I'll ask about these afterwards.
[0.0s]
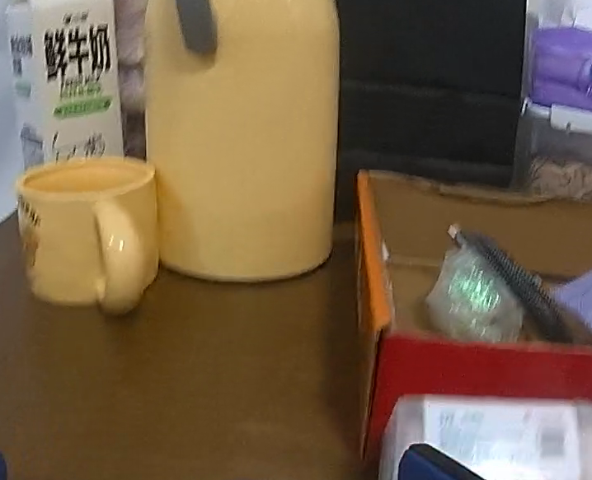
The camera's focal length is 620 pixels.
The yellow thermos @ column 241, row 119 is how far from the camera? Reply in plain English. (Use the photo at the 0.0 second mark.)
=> Maybe 38.6cm.
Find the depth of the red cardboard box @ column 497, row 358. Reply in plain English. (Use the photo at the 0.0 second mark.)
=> About 22.6cm from the camera.
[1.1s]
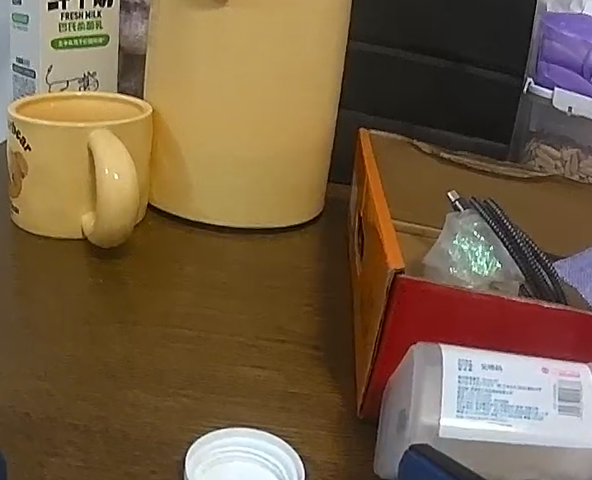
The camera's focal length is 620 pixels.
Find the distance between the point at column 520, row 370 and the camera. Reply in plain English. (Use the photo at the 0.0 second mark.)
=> It's about 22.6cm away.
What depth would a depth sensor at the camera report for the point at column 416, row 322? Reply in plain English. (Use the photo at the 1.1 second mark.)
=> It's 22.7cm away.
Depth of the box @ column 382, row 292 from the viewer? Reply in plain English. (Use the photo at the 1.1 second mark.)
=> 23.9cm.
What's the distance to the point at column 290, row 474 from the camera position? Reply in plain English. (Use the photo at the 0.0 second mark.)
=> 25.3cm from the camera.
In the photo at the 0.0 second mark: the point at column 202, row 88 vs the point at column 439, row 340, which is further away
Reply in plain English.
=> I think the point at column 202, row 88.
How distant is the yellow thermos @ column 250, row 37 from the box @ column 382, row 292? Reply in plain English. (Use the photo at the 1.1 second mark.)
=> Approximately 19.9cm.
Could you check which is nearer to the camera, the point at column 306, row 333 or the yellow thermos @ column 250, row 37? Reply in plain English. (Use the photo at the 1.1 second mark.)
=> The point at column 306, row 333 is closer.
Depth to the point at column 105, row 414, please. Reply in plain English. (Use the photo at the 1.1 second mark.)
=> Around 23.1cm.
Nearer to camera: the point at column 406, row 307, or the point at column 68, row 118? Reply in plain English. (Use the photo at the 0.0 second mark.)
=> The point at column 406, row 307, I think.
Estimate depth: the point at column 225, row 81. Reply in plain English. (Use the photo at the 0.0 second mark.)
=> 37.4cm from the camera.
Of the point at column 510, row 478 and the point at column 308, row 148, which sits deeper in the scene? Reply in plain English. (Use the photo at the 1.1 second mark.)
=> The point at column 308, row 148 is further.
